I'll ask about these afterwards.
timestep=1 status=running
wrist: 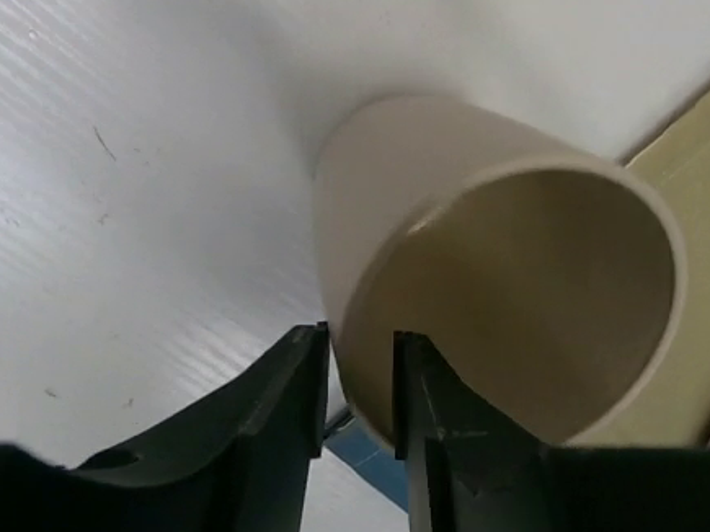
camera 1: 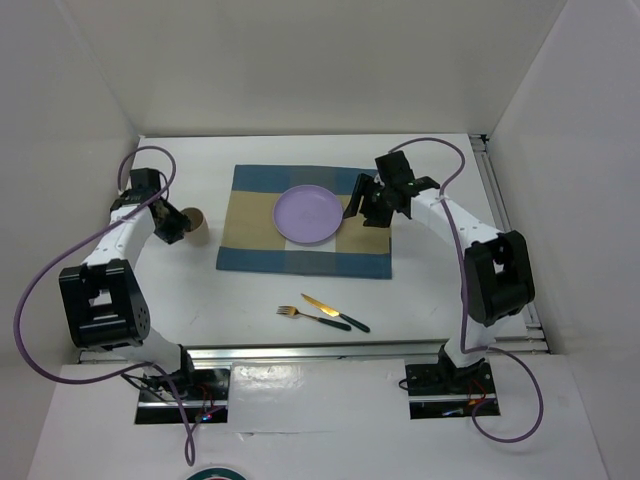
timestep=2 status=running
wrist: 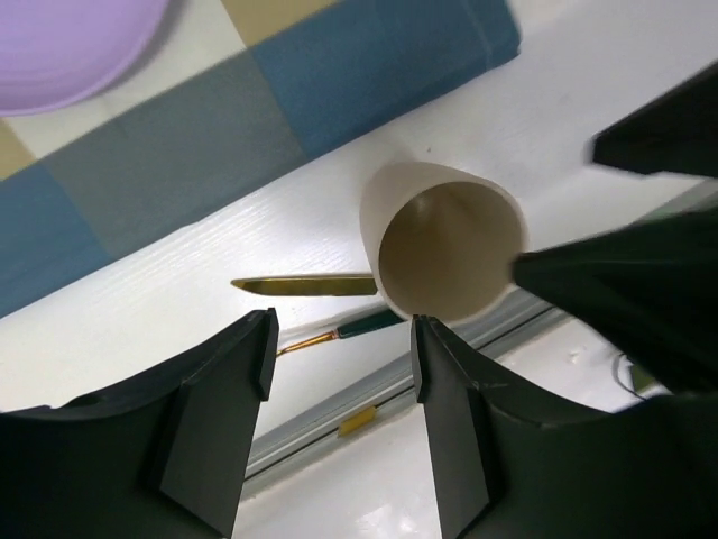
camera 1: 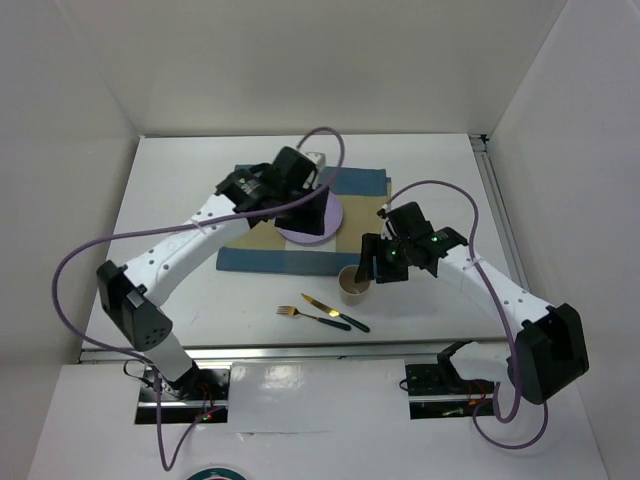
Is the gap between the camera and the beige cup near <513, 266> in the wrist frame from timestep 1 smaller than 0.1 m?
No

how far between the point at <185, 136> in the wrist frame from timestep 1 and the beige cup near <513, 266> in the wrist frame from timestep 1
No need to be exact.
0.11 m

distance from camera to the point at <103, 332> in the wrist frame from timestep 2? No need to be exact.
0.31 m

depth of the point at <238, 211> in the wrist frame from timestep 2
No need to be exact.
0.29 m

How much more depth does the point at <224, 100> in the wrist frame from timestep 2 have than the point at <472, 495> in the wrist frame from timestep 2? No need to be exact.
0.18 m

